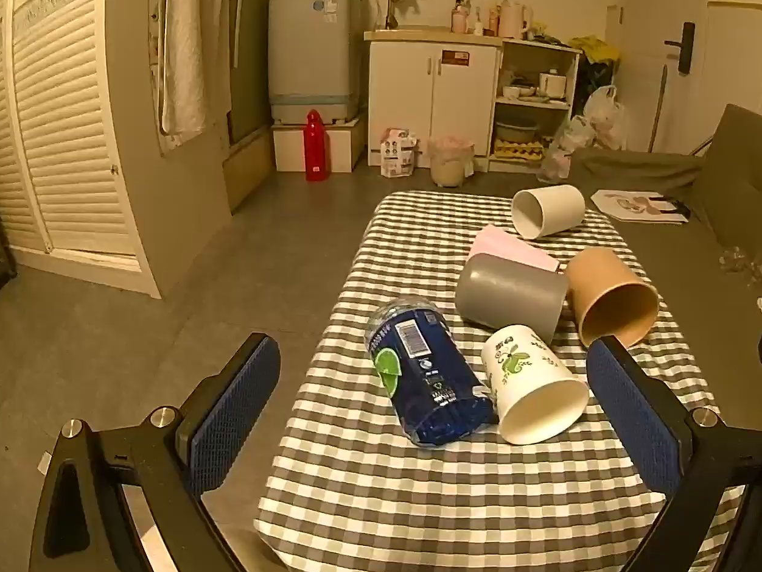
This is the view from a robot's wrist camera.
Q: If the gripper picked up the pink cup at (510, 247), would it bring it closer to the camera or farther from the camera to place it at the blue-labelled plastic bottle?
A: Closer.
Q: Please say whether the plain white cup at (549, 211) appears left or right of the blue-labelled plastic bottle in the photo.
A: Right.
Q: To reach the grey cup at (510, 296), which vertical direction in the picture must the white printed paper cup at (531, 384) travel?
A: Up.
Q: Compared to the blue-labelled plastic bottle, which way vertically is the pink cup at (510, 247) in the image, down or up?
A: Up.
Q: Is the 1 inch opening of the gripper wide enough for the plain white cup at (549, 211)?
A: No.
